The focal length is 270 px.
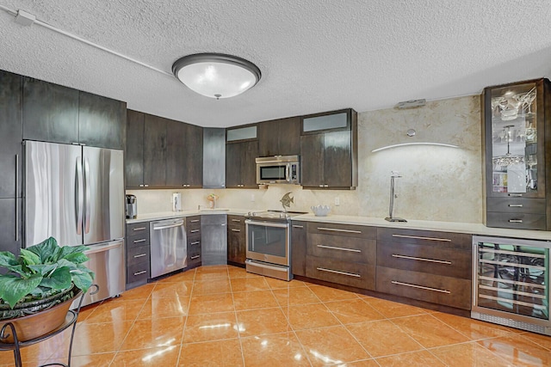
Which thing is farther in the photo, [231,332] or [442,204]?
[442,204]

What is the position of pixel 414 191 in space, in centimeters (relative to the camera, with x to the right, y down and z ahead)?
(188, 10, 360)

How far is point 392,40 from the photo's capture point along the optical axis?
79.2 inches

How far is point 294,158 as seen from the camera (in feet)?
13.8

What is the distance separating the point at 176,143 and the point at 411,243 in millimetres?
3765

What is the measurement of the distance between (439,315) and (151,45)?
12.4ft

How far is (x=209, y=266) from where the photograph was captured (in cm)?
456

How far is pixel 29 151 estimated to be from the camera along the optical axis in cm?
260

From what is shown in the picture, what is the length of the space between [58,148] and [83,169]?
1.04ft

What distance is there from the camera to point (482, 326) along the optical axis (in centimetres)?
262

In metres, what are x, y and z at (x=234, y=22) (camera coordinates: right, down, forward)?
(-0.27, -1.08, 1.79)

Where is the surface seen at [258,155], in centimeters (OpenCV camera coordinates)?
(-29, -48, 463)

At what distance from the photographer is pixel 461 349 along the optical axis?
88.4 inches

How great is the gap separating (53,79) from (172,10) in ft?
6.32

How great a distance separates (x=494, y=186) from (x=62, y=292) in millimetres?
3822

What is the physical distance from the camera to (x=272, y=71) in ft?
8.36

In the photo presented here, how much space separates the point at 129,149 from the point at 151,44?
2.16 metres

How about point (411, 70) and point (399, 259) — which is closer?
point (411, 70)

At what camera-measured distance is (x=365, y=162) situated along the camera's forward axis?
13.0 feet

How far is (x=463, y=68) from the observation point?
2488mm

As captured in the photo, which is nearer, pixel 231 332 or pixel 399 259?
pixel 231 332

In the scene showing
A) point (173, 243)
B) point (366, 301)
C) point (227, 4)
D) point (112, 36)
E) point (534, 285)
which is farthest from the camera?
point (173, 243)

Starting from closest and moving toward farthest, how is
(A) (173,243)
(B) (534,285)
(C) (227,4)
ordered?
(C) (227,4), (B) (534,285), (A) (173,243)
